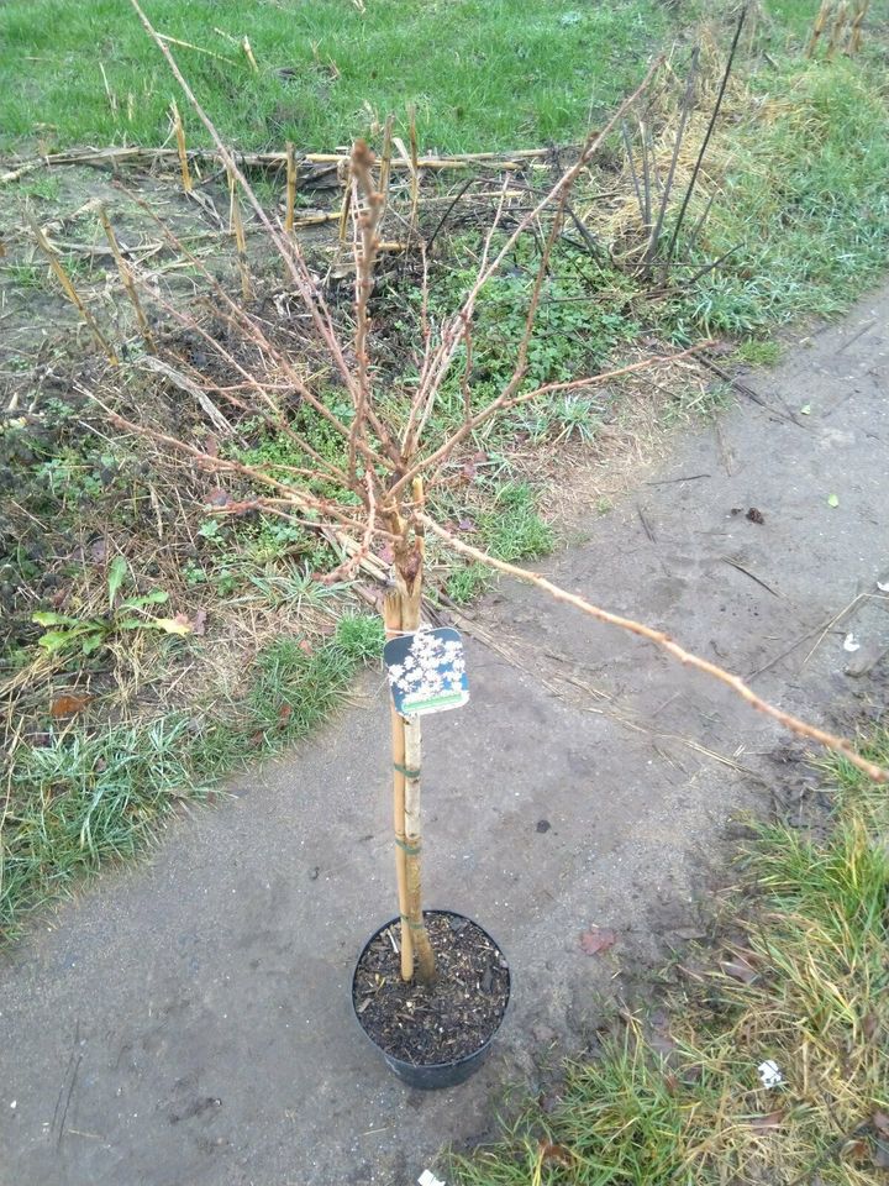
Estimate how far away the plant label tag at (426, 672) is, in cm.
171.6
